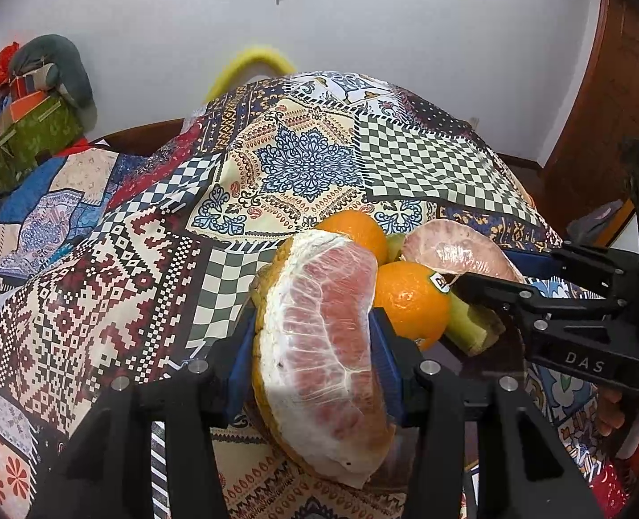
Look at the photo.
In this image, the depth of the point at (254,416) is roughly 11.9 centimeters.
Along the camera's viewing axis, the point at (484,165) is 36.8 centimeters out.
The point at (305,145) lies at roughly 32.9 centimeters from the camera.
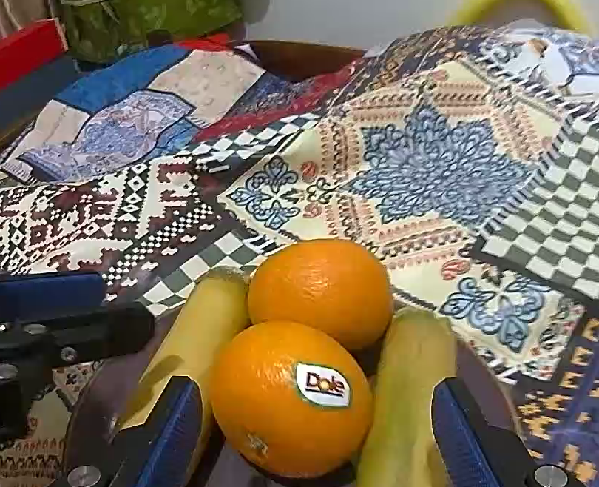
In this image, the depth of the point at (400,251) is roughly 26.8 centimeters.
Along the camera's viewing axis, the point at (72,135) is 78.6 centimeters out.
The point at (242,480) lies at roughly 17.1 centimeters from the camera.
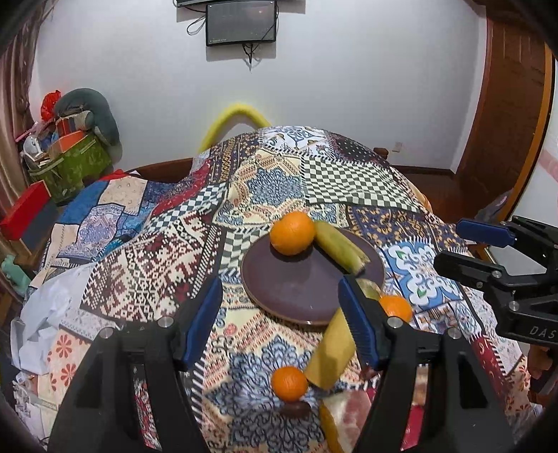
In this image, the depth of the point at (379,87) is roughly 119.7 centimeters.
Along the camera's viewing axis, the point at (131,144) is 121.7 centimeters out.
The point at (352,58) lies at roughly 104.7 centimeters from the camera.
